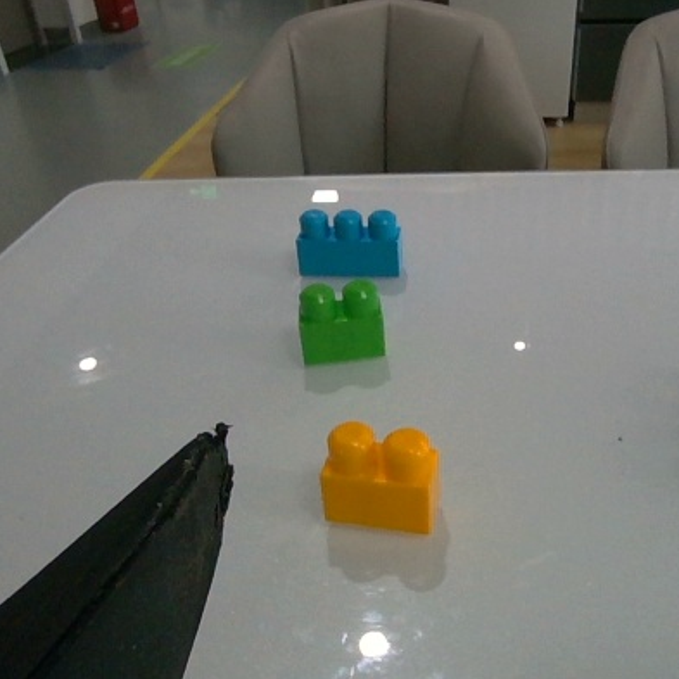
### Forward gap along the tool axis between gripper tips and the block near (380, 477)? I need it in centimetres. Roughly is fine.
20 centimetres.

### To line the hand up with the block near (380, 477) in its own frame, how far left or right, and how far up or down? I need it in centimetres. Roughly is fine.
Left 4 centimetres; down 22 centimetres.

